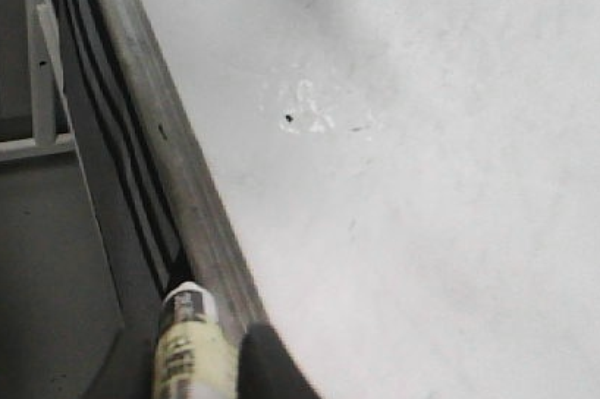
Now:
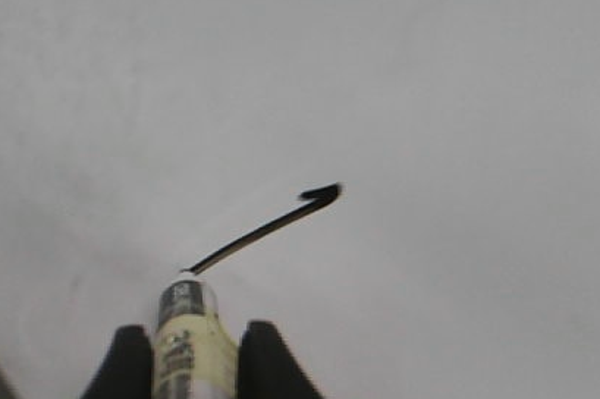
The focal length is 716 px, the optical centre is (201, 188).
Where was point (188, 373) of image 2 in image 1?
moved
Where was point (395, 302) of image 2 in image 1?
out of view
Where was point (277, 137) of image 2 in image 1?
out of view
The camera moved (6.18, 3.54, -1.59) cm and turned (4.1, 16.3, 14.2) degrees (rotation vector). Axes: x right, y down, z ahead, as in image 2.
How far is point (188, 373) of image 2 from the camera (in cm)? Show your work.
In image 1: it moved, so can't triangulate
Depth by eye ≈ 10.3 cm
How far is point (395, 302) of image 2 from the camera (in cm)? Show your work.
In image 1: out of view, so can't triangulate
Depth by eye ≈ 18.7 cm
